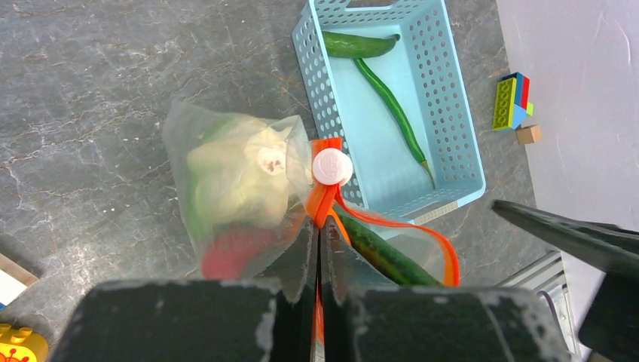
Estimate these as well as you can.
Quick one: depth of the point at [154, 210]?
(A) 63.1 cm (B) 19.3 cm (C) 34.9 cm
C
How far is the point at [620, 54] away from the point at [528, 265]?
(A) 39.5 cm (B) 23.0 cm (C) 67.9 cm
A
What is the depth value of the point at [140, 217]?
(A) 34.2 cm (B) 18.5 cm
A
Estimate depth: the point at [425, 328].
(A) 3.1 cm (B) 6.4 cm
A
